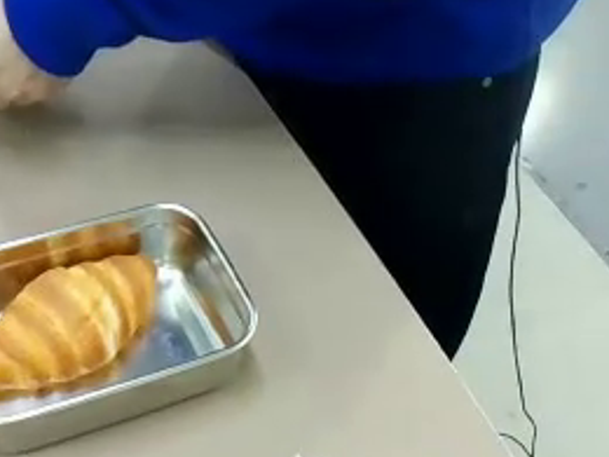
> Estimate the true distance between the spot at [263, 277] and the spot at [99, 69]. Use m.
About 0.268m
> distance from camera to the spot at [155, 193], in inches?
About 25.2in
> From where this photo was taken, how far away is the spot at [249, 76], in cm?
About 78.0cm
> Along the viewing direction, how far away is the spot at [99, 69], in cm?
About 73.2cm
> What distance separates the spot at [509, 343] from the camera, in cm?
About 174.4cm
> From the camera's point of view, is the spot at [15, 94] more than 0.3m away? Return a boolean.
True
